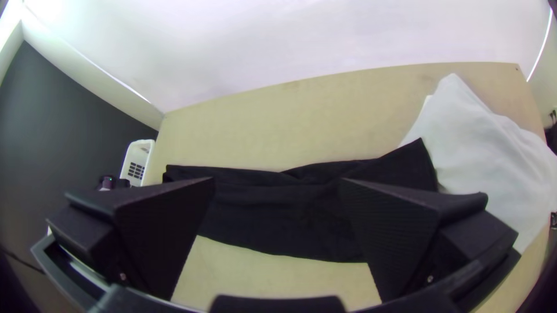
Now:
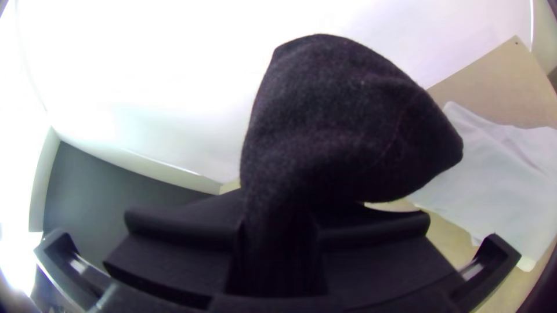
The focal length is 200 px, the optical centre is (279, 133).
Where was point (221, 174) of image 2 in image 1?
[169, 104]
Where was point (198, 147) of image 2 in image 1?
[156, 63]
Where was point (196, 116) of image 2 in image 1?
[169, 22]
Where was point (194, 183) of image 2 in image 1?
[138, 111]
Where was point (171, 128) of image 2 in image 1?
[137, 32]
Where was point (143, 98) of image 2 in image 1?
out of view
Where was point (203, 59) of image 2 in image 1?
out of view
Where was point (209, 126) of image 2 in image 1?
[177, 37]
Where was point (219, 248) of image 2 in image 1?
on the gripper
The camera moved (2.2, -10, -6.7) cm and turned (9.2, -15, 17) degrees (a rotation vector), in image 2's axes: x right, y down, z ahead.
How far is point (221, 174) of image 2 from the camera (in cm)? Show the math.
In image 1: (169, 104)
Lens distortion: too large to triangulate
Estimated depth: about 113.6 cm
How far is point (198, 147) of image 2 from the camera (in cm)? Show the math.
In image 1: (156, 63)
Lens distortion: too large to triangulate
Estimated depth: about 84.9 cm
